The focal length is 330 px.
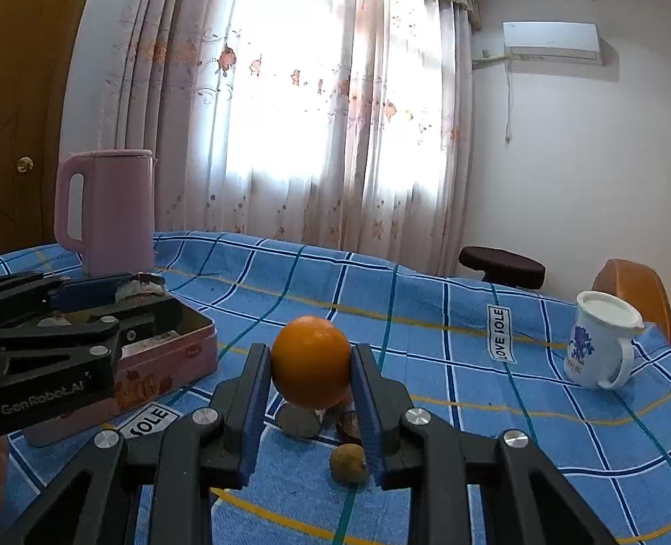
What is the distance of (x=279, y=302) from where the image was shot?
1.492 feet

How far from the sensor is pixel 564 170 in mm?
1890

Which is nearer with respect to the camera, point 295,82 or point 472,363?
point 472,363

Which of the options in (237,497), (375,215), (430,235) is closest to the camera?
(237,497)

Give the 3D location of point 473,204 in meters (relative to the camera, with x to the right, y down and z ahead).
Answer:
(1.101, -0.530, 2.433)

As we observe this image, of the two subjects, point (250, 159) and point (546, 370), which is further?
point (250, 159)

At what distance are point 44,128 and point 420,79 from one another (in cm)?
201.3

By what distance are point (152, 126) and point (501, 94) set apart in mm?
2452

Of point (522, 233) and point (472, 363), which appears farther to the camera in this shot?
point (522, 233)

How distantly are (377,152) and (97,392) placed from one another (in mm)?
1742

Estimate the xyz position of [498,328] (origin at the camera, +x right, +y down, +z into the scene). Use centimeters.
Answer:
(21.9, 7.5, 40.1)

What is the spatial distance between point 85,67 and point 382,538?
52.82 inches

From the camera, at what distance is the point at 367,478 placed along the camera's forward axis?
18.5 centimetres

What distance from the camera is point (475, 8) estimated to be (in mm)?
1941

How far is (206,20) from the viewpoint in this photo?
0.905 m

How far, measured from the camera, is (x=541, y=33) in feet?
5.216

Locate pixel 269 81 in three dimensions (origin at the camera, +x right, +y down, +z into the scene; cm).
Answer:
(-25.4, -77.8, 117.3)

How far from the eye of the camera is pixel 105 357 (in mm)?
91

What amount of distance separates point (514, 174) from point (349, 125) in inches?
58.74

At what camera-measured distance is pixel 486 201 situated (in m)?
2.360

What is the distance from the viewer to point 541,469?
5.4 cm

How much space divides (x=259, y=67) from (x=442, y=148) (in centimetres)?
143.3

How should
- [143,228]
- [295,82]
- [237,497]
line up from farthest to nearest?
1. [295,82]
2. [143,228]
3. [237,497]
